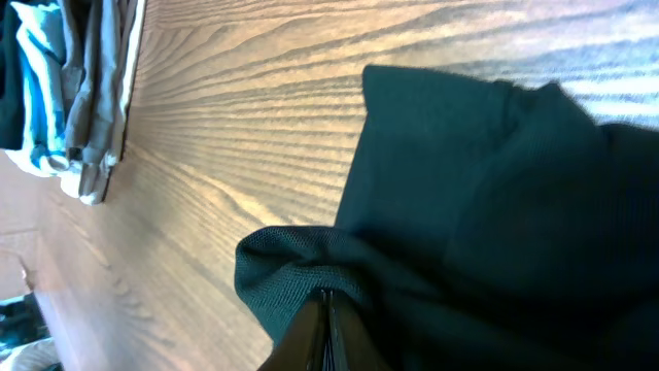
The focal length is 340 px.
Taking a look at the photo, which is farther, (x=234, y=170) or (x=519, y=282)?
(x=234, y=170)

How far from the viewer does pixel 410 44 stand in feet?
0.52

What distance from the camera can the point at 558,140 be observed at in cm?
11.1

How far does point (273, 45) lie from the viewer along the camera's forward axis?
22.3 centimetres

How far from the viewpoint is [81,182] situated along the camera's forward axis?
0.40m

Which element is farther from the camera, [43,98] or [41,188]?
[41,188]

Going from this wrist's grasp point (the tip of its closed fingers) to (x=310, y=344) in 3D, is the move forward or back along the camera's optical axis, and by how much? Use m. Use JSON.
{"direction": "back", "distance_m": 0.033}

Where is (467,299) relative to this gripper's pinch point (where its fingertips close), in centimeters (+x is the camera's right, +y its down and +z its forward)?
(5.5, 1.0, 3.4)

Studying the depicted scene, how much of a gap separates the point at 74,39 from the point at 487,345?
1.423ft

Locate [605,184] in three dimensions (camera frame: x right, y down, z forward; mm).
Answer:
(87, 0, 103)

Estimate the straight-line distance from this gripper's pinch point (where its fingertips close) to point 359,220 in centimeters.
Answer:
7.8

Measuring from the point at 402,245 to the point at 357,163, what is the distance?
0.05 m

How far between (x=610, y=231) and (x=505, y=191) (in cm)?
3.2

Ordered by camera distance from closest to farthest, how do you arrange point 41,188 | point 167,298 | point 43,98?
point 167,298
point 43,98
point 41,188

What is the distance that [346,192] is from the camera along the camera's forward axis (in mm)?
178

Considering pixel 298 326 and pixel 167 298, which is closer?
pixel 298 326

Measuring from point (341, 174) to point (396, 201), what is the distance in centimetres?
4.0

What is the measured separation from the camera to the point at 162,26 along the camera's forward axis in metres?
0.34

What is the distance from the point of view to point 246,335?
0.24 metres

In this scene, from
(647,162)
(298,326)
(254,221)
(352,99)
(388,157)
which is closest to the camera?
(298,326)

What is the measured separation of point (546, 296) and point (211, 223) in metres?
0.23

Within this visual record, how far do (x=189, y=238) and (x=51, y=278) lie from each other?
0.55 metres

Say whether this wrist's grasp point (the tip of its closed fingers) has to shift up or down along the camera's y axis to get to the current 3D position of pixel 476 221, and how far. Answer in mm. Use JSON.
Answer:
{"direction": "up", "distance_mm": 21}

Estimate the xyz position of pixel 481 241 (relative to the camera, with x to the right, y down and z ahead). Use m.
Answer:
(0.059, 0.022, 0.127)

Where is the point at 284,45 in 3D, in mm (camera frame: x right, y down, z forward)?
(-27, -90, 216)

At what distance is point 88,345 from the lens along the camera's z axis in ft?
1.56

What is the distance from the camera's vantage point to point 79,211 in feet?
1.69
